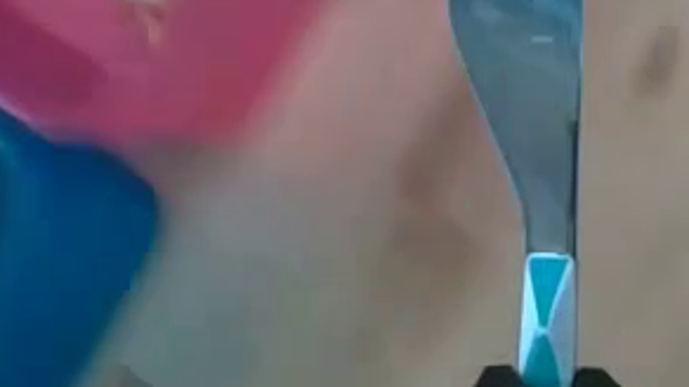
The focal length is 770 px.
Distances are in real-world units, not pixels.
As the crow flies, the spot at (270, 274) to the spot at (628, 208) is 108 millimetres.
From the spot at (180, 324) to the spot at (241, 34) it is 93 millimetres.
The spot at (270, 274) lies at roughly 239 millimetres from the camera.
